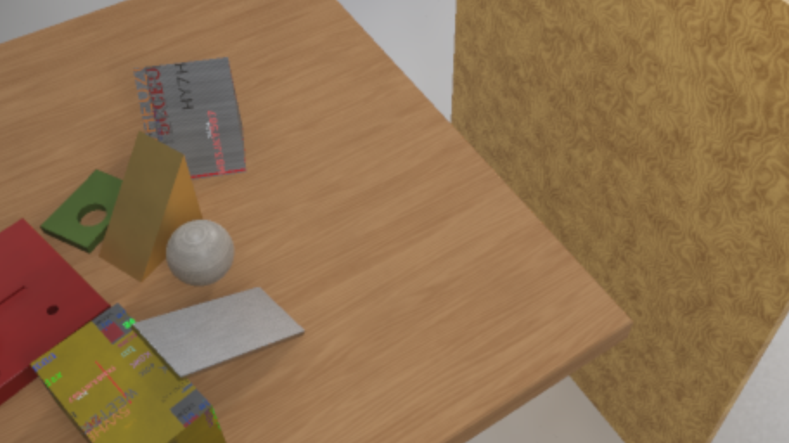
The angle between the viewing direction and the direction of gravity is 37°.
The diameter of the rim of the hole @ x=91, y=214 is 26 millimetres.
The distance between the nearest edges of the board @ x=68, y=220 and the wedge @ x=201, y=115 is 14 millimetres.
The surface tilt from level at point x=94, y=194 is 1°.
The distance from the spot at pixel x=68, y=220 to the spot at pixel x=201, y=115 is 152 millimetres.
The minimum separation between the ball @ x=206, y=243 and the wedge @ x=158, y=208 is 11 millimetres.
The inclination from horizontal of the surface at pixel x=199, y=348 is 32°.
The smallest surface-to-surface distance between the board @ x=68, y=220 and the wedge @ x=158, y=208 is 9 millimetres.
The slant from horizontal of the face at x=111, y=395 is 0°.
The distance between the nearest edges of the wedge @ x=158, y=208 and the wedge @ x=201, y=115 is 17 millimetres.
